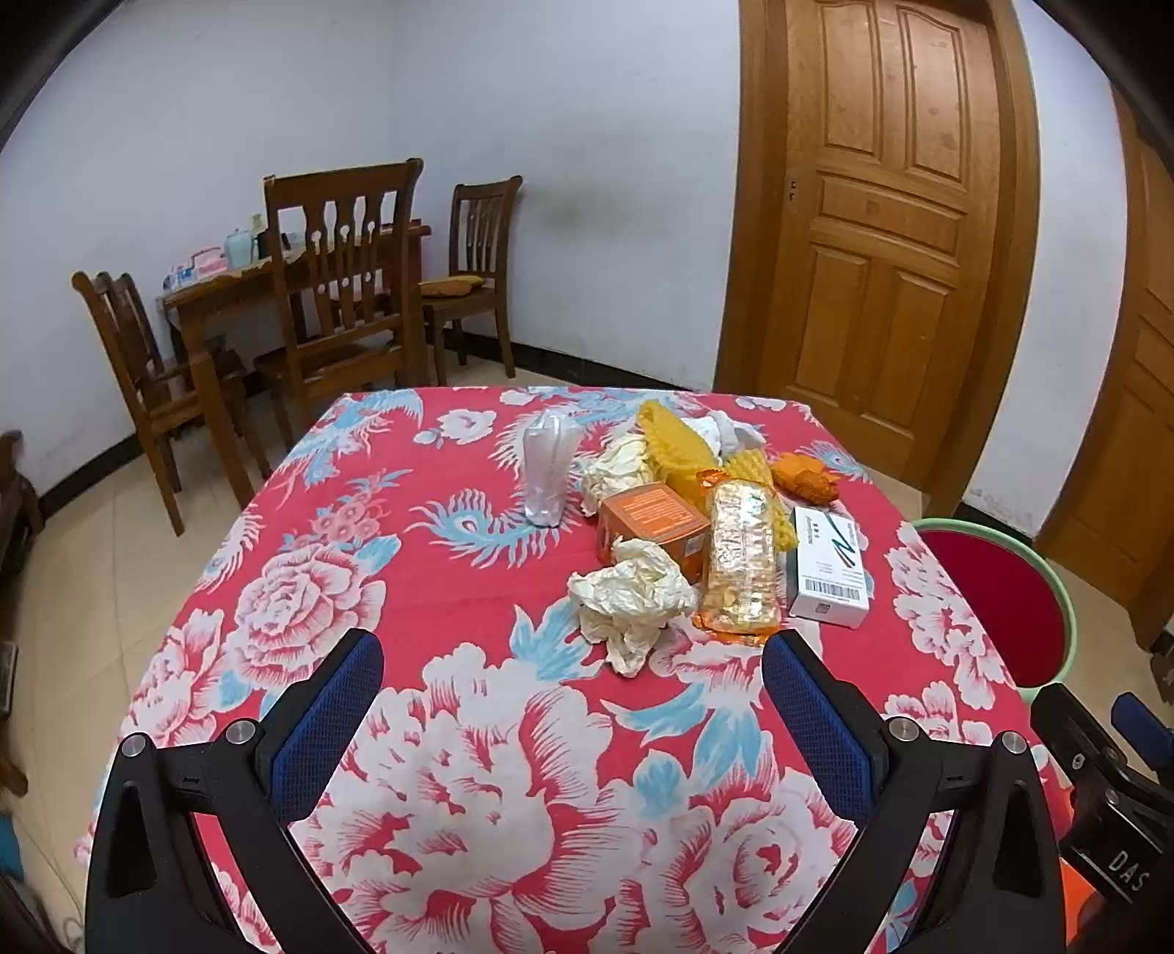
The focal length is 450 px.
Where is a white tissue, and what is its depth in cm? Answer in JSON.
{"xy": [625, 601], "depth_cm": 20.4}
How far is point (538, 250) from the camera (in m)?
1.712
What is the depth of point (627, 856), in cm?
14.1
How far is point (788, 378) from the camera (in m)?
1.544
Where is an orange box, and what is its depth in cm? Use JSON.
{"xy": [650, 511], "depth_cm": 25.3}
